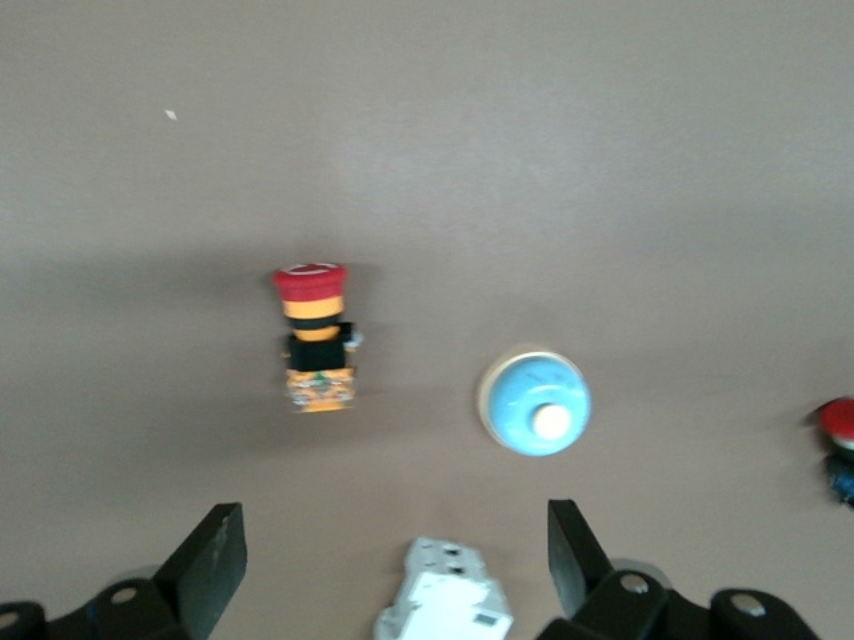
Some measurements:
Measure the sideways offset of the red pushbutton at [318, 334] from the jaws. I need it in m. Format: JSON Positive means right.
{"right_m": -0.047}
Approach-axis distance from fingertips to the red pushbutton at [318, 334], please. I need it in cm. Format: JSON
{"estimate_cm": 11.4}
